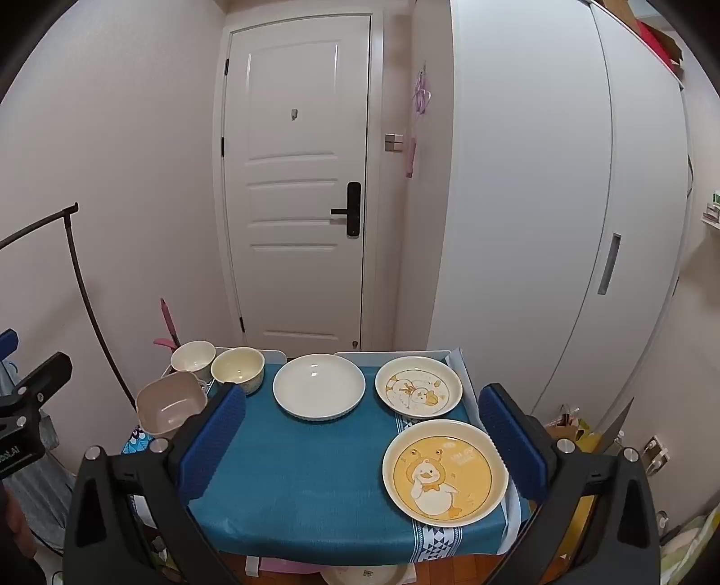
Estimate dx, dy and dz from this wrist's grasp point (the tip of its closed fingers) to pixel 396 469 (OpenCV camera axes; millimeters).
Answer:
(53, 197, 216)

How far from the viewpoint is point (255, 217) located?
1214 mm

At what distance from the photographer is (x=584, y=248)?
0.53 meters

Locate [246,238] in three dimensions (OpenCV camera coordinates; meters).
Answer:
(-0.558, -0.339, 1.263)

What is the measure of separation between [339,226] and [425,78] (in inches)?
30.44

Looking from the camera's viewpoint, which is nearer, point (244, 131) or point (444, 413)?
point (444, 413)

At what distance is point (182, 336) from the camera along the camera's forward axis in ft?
3.21

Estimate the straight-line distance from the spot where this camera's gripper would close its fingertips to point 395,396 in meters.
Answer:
0.39

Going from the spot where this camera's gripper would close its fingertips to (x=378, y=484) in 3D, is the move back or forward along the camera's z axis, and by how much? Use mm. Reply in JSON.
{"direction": "forward", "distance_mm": 216}

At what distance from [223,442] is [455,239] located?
59.1 cm

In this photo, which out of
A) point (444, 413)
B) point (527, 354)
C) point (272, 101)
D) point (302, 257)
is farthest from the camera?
point (302, 257)

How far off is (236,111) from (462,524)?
1536 millimetres

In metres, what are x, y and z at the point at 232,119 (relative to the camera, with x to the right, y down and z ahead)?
(-0.585, -0.868, 0.969)

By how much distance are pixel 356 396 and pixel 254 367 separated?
0.698 feet

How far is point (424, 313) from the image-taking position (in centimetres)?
77.4

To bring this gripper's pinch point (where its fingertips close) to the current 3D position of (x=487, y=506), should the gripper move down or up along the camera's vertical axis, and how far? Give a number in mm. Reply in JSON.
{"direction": "down", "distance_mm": 234}

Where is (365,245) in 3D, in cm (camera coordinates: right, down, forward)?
(3.2, -29.0, 129.2)

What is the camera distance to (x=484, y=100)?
397mm

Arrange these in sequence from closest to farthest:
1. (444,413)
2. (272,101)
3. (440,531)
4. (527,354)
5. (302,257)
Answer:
(440,531)
(444,413)
(527,354)
(272,101)
(302,257)

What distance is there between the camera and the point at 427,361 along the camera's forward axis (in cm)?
54.6

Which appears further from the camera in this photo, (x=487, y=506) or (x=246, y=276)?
(x=246, y=276)

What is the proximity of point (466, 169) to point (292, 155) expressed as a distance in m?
0.88

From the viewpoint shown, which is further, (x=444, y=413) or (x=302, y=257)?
(x=302, y=257)

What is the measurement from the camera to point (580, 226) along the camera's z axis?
0.51m

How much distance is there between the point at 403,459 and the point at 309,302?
1158 mm

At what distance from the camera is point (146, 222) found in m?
0.70

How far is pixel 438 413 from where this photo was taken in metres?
0.44
